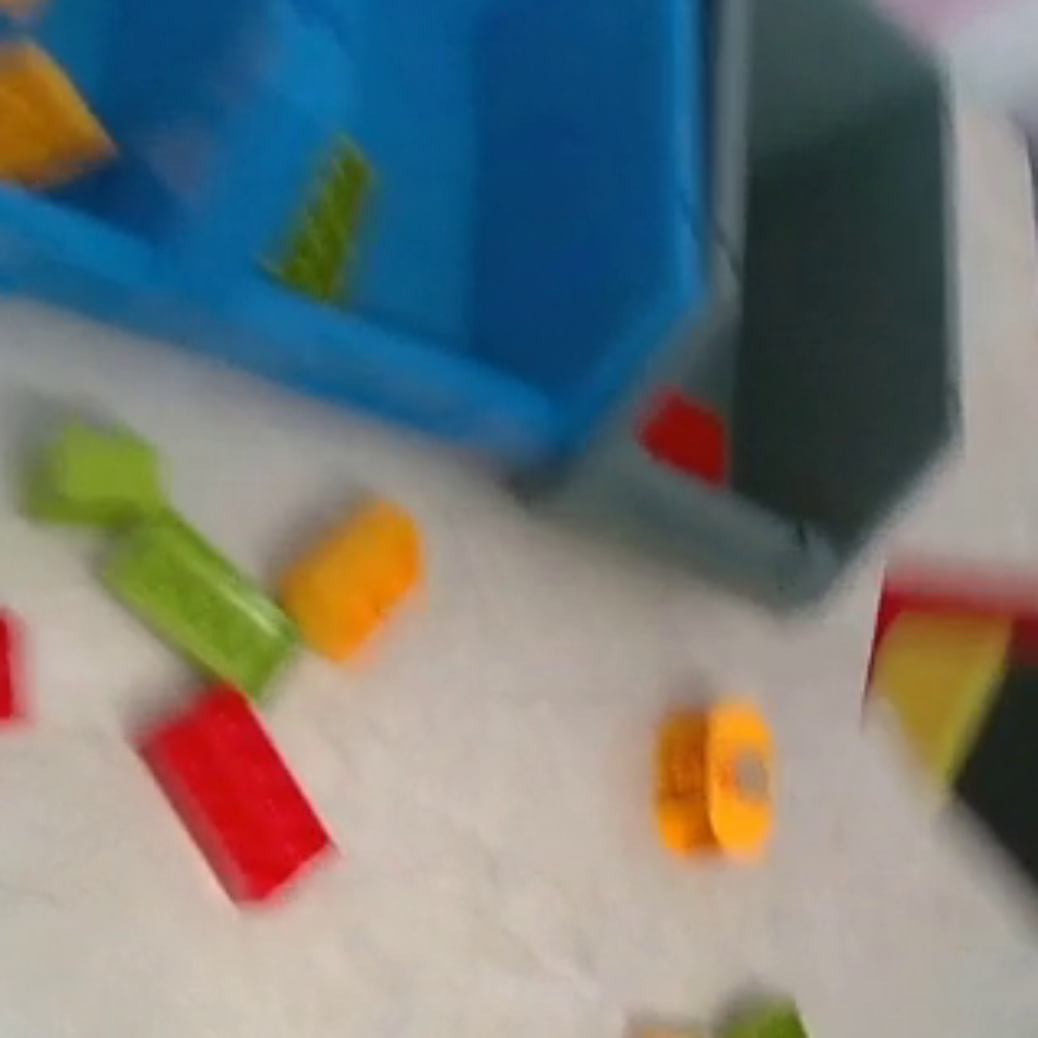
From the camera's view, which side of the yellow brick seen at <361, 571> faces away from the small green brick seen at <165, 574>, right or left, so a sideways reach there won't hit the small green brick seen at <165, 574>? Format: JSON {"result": "right"}
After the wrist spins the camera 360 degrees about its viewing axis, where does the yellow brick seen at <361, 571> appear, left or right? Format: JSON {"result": "left"}
